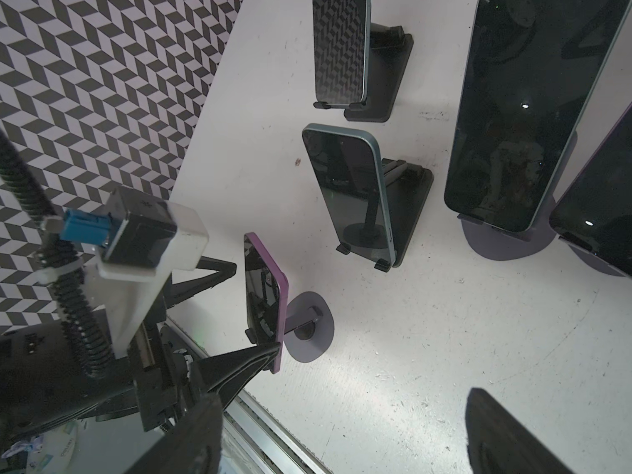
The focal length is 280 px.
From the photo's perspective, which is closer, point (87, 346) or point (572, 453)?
point (87, 346)

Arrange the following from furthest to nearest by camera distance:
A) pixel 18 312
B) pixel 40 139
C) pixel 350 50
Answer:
pixel 18 312, pixel 40 139, pixel 350 50

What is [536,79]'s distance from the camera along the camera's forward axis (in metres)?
0.158

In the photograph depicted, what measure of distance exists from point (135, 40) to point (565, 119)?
2.191ft

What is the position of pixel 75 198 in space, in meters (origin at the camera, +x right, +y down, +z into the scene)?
(-0.439, -0.063, 0.545)

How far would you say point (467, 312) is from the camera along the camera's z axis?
26.7 centimetres

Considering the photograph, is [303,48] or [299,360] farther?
[303,48]

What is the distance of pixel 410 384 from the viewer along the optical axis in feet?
0.922

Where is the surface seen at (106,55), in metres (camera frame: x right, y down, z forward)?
(-0.361, -0.292, 0.526)

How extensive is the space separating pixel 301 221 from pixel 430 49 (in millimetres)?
269

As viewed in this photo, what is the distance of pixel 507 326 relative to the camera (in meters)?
0.247

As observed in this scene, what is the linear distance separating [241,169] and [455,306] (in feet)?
1.348

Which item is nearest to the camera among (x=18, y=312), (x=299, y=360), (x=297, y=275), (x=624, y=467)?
(x=624, y=467)

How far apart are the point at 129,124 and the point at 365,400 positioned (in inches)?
24.26

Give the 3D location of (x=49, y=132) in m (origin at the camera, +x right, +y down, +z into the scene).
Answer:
(-0.438, -0.159, 0.500)

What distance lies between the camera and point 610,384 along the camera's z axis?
200 millimetres

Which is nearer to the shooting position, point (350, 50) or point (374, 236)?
point (374, 236)

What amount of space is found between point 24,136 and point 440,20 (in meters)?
0.643

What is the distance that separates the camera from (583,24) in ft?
0.440

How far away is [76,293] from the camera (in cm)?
14.5

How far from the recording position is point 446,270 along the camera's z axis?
288mm

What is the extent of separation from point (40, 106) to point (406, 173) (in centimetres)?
58.1

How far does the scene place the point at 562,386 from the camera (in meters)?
0.215
